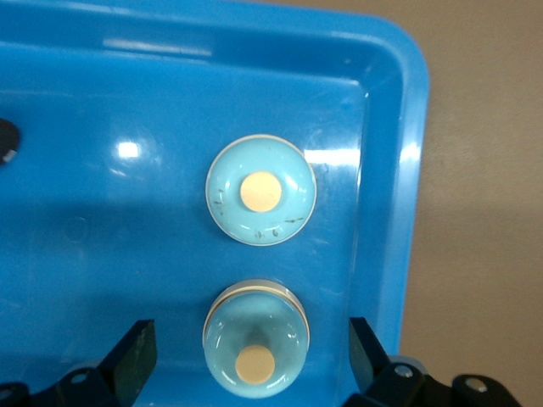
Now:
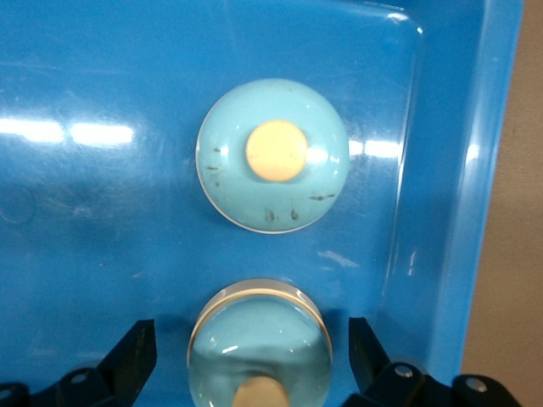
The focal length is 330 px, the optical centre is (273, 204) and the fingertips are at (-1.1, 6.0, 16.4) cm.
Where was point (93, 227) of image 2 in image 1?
[131, 244]
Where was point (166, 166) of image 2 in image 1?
[184, 198]
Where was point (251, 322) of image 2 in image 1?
[248, 310]
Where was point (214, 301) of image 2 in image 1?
[221, 296]
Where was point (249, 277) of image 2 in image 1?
[247, 278]
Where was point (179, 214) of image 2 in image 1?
[194, 232]
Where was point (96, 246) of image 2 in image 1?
[133, 258]
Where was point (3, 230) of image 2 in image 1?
[65, 247]
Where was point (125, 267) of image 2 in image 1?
[155, 273]
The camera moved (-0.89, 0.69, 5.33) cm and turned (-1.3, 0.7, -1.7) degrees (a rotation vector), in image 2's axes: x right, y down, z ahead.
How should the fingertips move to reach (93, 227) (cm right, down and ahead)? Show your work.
In image 1: (131, 244)
Lens distortion: small
Without the rotation = (131, 244) rotated by (1.3, -0.7, 1.7) degrees = (126, 232)
Disparity in x = 126 - 93 = 33 px
Pixels from centre = 126 - 273 = -147 px
Depth = (focal length * move right - pixels from centre * move ahead) / disparity = (330 * (-0.89) - (-147) * 5.33) / 33 = (-293.7 - (-783.51)) / 33 = 489.81 / 33 = 14.8 cm
Right of the camera = (x - centre x) * depth / focal length = (93 - 273) * 14.8 / 330 = -8.1 cm
Down from the camera = (y - centre y) * depth / focal length = (227 - 204) * 14.8 / 330 = 1.0 cm
Offset = (right, down, depth) - fingertips = (-8.1, 1.0, 14.8) - (-1.1, 6.0, 16.4) = (-7.0, -5.0, -1.6) cm
Between the fingers? no
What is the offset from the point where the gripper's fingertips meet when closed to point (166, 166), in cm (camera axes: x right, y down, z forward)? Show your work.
In image 1: (184, 198)
Lens distortion: small
Without the rotation = (184, 198) rotated by (1.3, -0.7, 1.7) degrees = (180, 188)
Disparity in y = 188 - 166 = 22 px
Pixels from centre = 188 - 204 = -16 px
Depth = (focal length * move down - pixels from centre * move ahead) / disparity = (330 * 0.69 - (-16) * 5.33) / 22 = (227.7 - (-85.28)) / 22 = 312.98 / 22 = 14.2 cm
Right of the camera = (x - centre x) * depth / focal length = (166 - 273) * 14.2 / 330 = -4.6 cm
Down from the camera = (y - centre y) * depth / focal length = (166 - 204) * 14.2 / 330 = -1.6 cm
Offset = (right, down, depth) - fingertips = (-4.6, -1.6, 14.2) - (-1.1, 6.0, 16.4) = (-3.5, -7.6, -2.2) cm
Between the fingers? no
